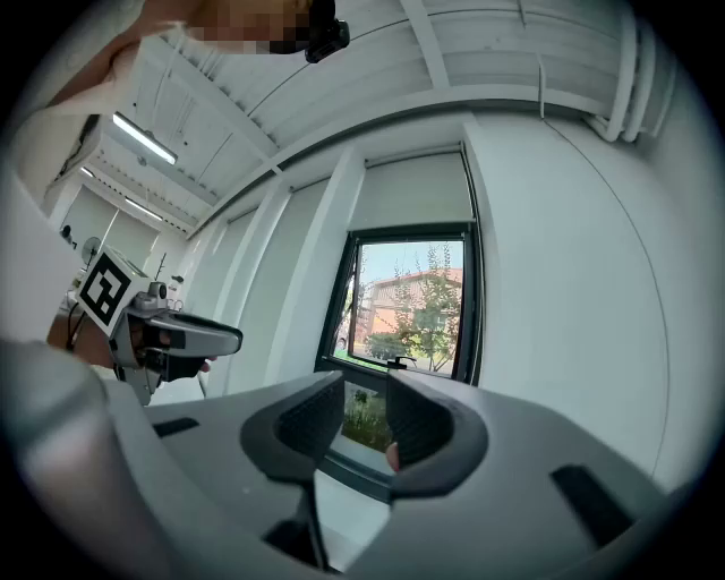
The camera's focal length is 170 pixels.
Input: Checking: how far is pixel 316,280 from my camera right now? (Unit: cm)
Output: 85.7 centimetres from the camera.
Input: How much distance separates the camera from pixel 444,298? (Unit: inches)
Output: It's roughly 35.1 inches from the lens.
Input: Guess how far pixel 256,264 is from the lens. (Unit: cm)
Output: It's 142.1 centimetres away.
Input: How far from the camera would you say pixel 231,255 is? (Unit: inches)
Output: About 75.5 inches from the camera.
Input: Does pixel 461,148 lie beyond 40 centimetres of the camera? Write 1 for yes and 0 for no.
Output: 1
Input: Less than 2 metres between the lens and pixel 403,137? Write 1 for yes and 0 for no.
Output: 1
